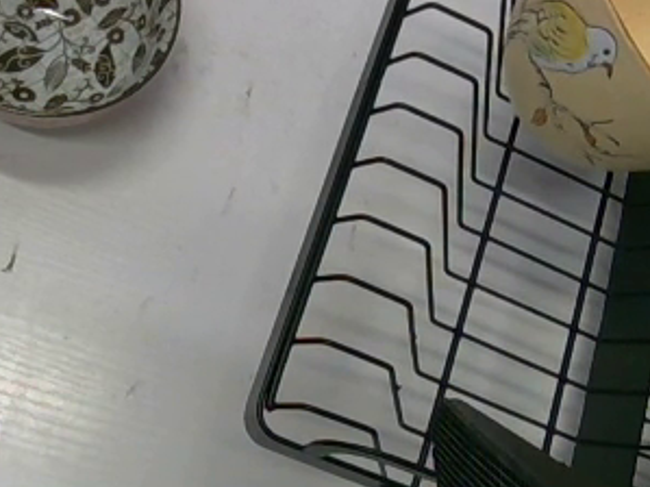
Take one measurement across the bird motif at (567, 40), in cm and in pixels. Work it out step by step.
True span ≈ 2.1 cm
Edge pixels: (547, 71), (581, 20)
Span in the image = √((581 - 547)² + (71 - 20)²) = 61 px
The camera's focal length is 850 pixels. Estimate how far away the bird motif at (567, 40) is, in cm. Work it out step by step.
Distance = focal length · true span / span in the image = 850 · 2.1 / 61 = 29.3 cm
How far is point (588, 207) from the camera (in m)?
0.461
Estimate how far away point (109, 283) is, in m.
0.392
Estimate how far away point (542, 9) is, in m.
0.312
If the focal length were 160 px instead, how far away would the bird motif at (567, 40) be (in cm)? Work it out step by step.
Distance = focal length · true span / span in the image = 160 · 2.1 / 61 = 5.5 cm
